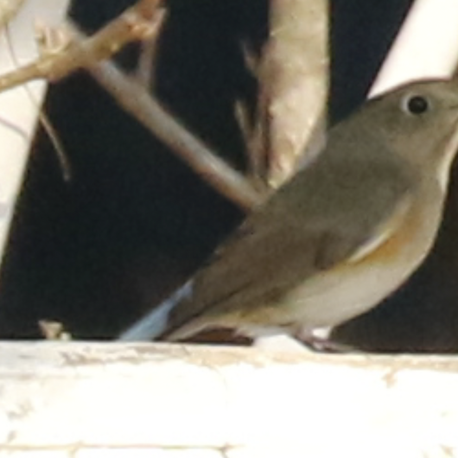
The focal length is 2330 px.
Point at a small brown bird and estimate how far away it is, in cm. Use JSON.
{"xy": [334, 223], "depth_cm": 64.8}
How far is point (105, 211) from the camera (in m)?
0.851
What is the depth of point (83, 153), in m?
0.846
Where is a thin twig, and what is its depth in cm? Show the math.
Location: (175, 135)
Edges: (71, 32), (255, 205)
Size in the image = √((255 - 71)² + (205 - 32)²) = 253 px
Real size ≈ 7.8 cm
Distance = focal length · real size / size in the image = 2330 · 7.8 / 253 = 71.8 cm
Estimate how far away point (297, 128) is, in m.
0.709
